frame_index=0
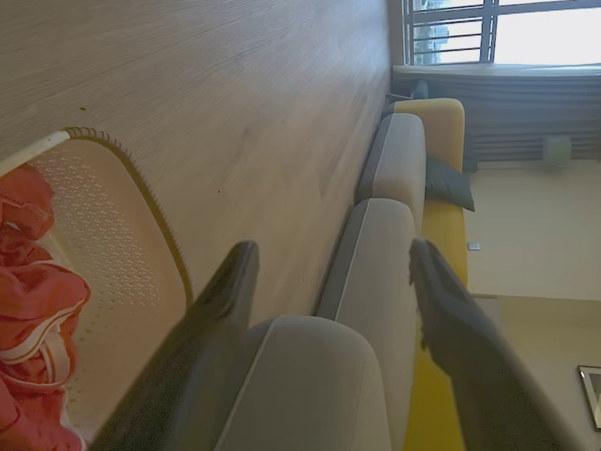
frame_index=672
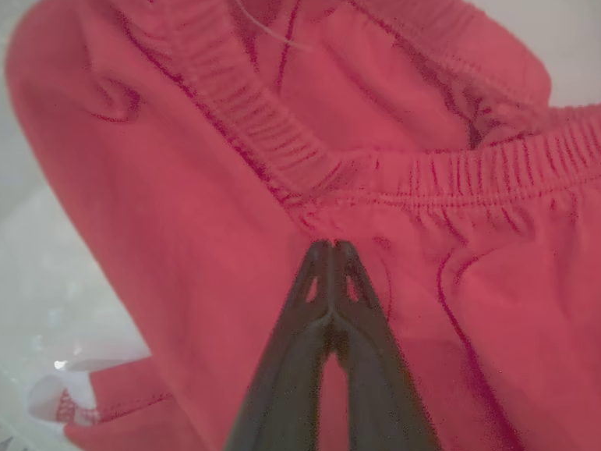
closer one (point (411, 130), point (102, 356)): point (411, 130)
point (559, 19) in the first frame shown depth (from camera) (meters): 3.48
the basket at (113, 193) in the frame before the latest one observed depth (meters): 0.46
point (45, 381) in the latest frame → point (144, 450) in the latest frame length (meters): 0.05
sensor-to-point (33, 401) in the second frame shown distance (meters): 0.16
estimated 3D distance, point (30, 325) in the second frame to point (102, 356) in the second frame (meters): 0.03
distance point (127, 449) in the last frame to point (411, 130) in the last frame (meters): 0.16
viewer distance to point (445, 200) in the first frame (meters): 3.00
